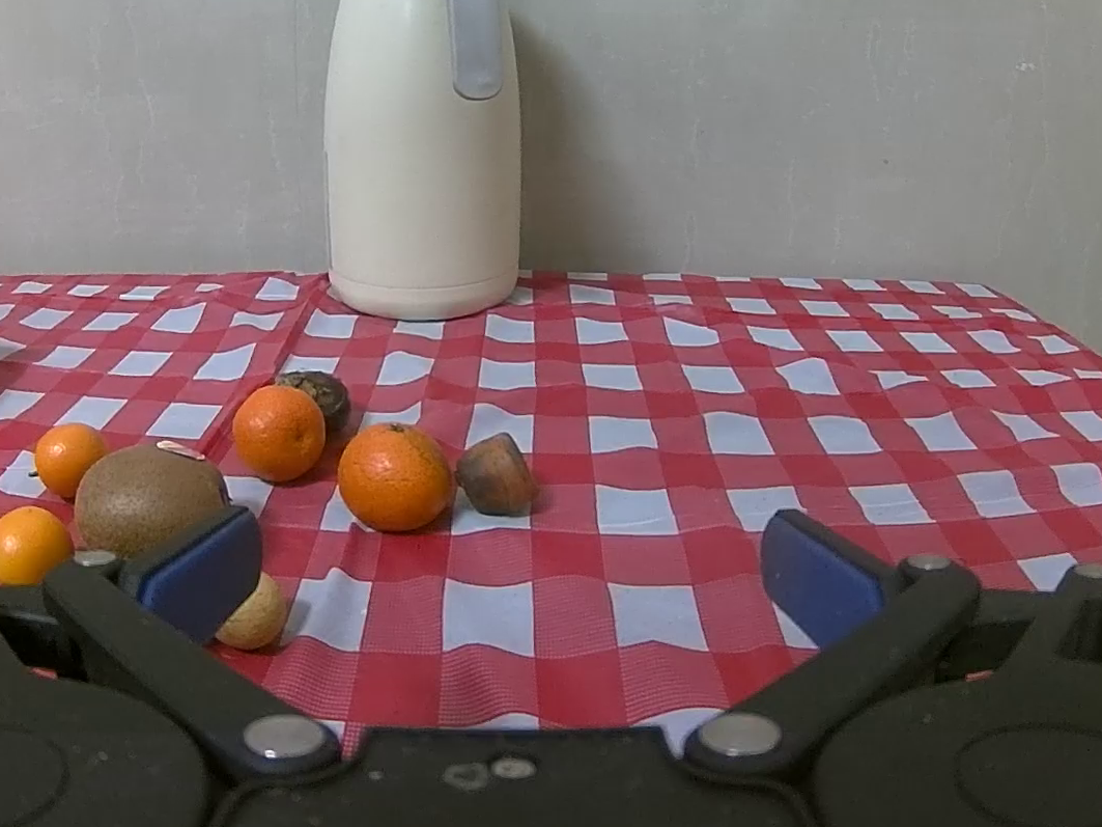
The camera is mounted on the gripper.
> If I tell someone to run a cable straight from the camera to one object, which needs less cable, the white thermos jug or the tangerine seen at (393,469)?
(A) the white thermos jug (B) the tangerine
(B) the tangerine
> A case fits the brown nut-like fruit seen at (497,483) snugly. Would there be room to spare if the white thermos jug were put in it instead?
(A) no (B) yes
(A) no
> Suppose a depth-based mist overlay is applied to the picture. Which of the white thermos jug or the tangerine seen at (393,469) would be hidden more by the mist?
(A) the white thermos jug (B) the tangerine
(A) the white thermos jug
